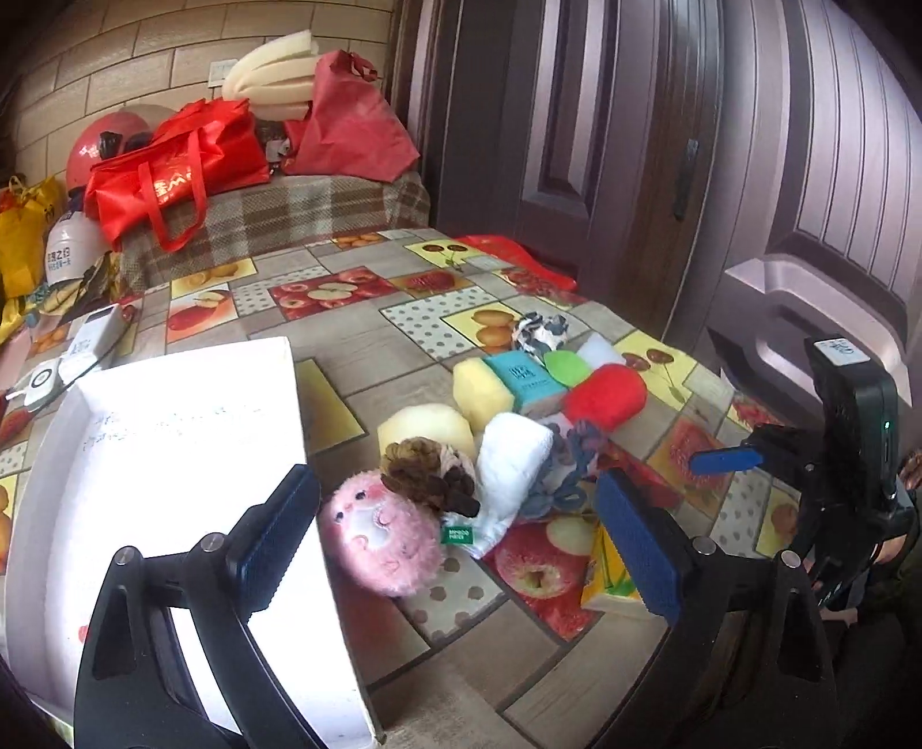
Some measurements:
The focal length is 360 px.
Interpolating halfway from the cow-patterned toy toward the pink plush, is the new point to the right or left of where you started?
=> Left
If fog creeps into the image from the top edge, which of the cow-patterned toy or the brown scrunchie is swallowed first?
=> The cow-patterned toy
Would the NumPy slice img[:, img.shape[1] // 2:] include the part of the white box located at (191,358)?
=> No
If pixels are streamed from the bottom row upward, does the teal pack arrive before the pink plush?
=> No
